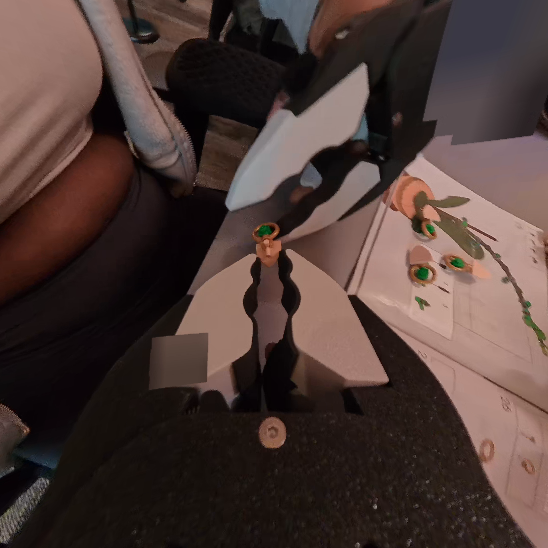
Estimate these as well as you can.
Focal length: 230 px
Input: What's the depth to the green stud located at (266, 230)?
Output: 14.7 centimeters
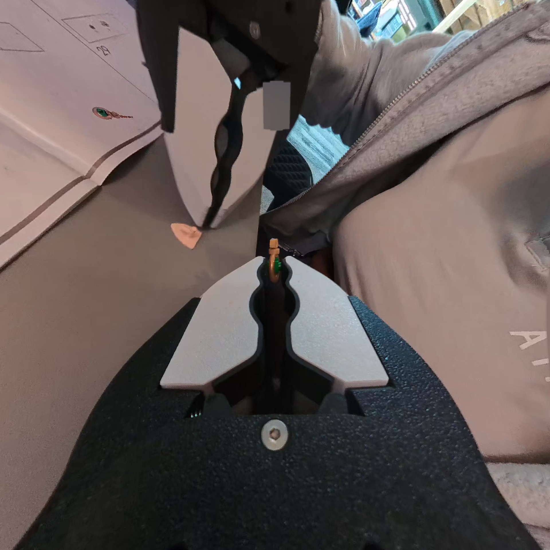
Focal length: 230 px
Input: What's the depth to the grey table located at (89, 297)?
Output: 10.5 centimeters
